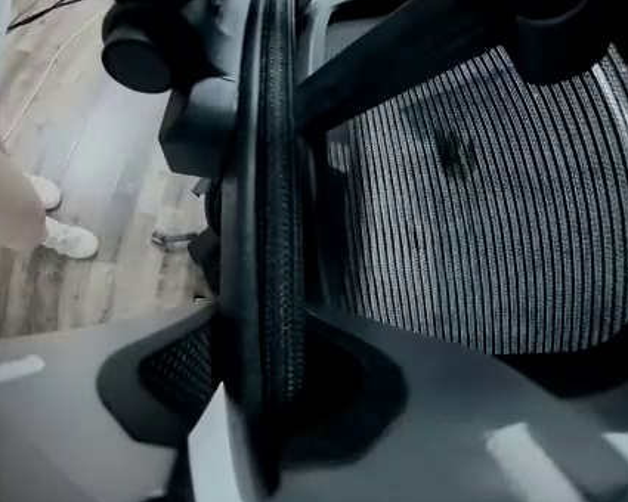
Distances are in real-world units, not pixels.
The spot at pixel x=62, y=86 lies at a distance from the spot at pixel x=280, y=172 of about 1.181 metres.
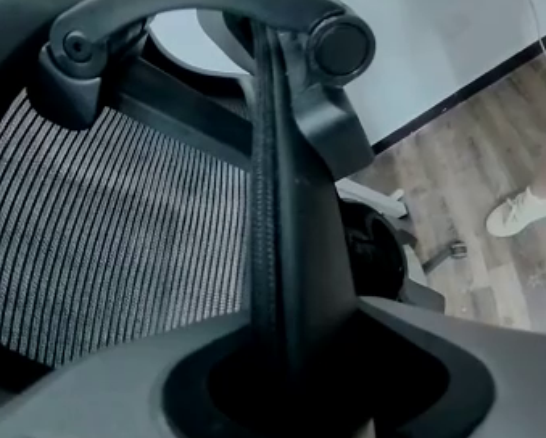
The spot at pixel x=492, y=4 lies at a distance from the spot at pixel x=371, y=184 of about 0.968 metres.
